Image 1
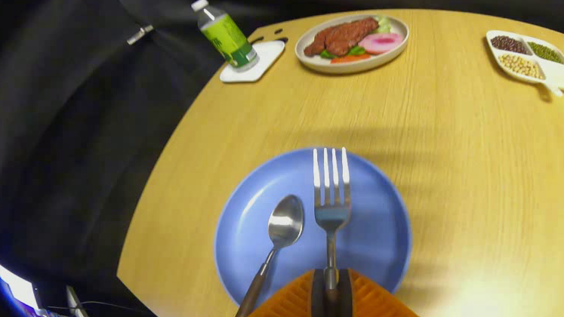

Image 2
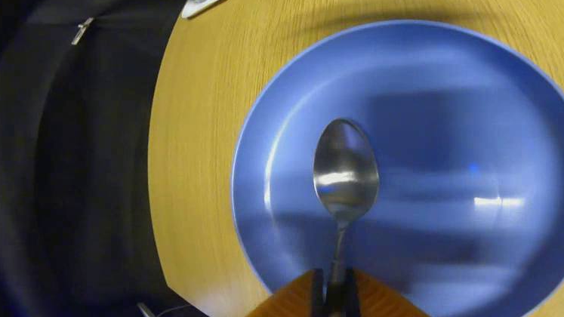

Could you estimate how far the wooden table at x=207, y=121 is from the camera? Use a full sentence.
From the lens, the wooden table at x=207, y=121 is about 0.259 m away.

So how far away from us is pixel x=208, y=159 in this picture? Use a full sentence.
The camera sees pixel x=208, y=159 at a depth of 0.255 m.

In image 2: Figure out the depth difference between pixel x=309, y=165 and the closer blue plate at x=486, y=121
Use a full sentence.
Along the optical axis, pixel x=309, y=165 is offset behind the blue plate at x=486, y=121 by 0.066 m.

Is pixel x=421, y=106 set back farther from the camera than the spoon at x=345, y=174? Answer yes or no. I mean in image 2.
No

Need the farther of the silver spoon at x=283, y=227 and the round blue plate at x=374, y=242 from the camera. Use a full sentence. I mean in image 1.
Comparing the round blue plate at x=374, y=242 and the silver spoon at x=283, y=227, the more distant object is the silver spoon.

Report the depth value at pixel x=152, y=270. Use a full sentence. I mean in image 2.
The distance from the camera to pixel x=152, y=270 is 0.743 m.

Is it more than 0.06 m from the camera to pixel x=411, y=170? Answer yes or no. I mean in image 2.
Yes

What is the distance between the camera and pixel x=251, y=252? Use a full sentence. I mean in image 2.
Pixel x=251, y=252 lies at roughly 0.159 m from the camera.

